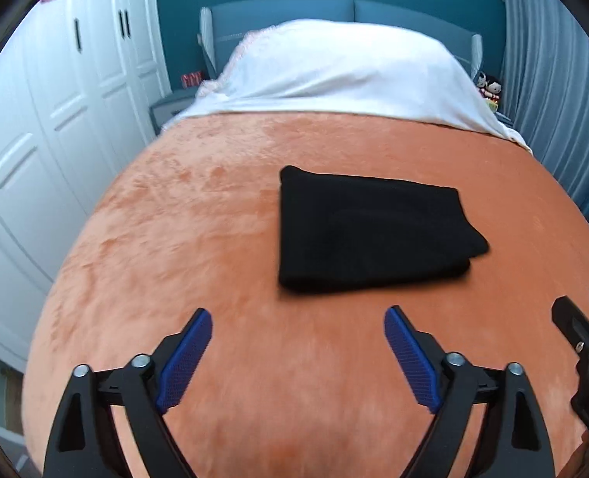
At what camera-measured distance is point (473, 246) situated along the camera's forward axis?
0.268 meters

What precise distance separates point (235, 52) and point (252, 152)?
2.994 ft

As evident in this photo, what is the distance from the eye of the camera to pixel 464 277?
303mm

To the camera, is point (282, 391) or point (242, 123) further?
point (242, 123)

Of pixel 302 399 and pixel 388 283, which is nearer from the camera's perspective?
pixel 302 399

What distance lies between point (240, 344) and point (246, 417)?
0.090 meters

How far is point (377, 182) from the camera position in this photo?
38.9cm

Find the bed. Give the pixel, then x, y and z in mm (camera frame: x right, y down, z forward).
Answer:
(181, 238), at (-195, -2, 385)

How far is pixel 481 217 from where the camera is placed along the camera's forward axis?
0.391m

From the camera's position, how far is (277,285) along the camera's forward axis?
0.319m

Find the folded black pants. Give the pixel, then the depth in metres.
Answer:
(371,234), 0.316 metres

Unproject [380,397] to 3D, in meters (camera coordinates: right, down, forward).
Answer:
(0.094, 0.173, 0.208)

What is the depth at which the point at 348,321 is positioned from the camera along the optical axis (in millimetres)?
277

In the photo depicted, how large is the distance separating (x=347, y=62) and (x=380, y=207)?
70.5 cm

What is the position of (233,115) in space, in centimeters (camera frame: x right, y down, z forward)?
(-23.0, -46.9, 80.2)

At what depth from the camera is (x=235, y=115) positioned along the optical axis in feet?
2.613

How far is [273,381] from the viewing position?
0.232 m

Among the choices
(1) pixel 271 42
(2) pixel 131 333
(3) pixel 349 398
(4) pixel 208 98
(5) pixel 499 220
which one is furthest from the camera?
(4) pixel 208 98

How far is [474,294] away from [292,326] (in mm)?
275
